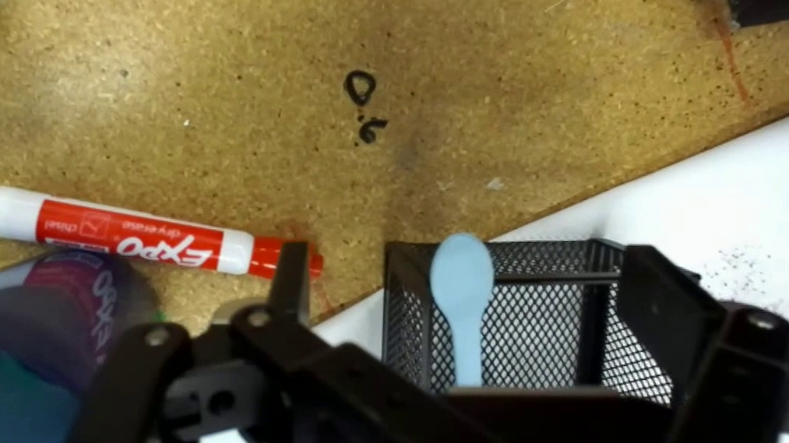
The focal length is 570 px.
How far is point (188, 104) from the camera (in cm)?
21.5
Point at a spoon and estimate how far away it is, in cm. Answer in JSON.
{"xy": [461, 284], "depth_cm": 16.1}
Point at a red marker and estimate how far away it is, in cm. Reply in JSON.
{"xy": [136, 231], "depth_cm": 20.2}
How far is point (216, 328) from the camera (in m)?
0.121
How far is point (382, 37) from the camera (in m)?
0.226
